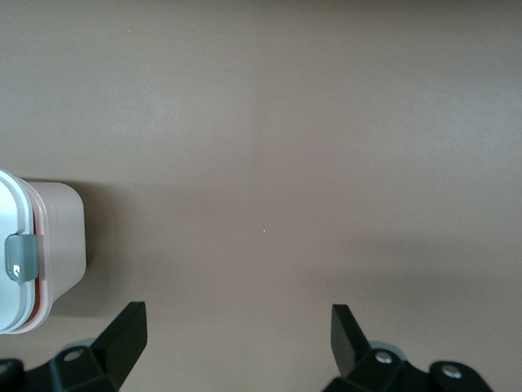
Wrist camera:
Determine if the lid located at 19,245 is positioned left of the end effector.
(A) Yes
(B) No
(A) Yes
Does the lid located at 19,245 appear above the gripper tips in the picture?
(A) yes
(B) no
(A) yes
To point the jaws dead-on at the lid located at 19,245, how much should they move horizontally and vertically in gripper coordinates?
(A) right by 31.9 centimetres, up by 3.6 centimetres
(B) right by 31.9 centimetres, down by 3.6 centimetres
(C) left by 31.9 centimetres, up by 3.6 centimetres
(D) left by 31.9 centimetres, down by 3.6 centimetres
(D) left by 31.9 centimetres, down by 3.6 centimetres
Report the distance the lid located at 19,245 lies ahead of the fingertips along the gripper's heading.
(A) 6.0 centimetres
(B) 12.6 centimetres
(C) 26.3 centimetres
(C) 26.3 centimetres
